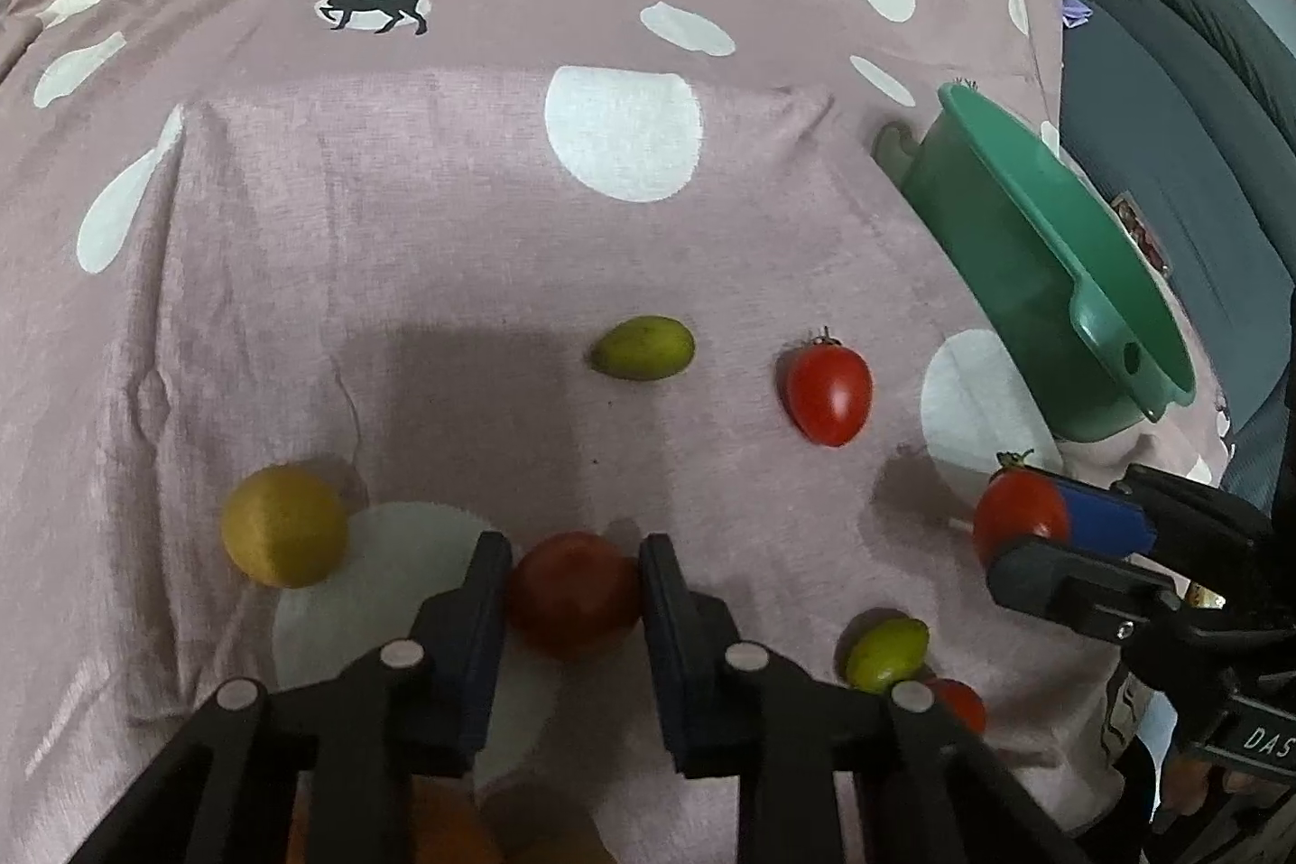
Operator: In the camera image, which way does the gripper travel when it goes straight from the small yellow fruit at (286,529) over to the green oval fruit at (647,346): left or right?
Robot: right
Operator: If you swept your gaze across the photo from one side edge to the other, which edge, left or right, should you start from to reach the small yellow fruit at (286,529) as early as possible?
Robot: left
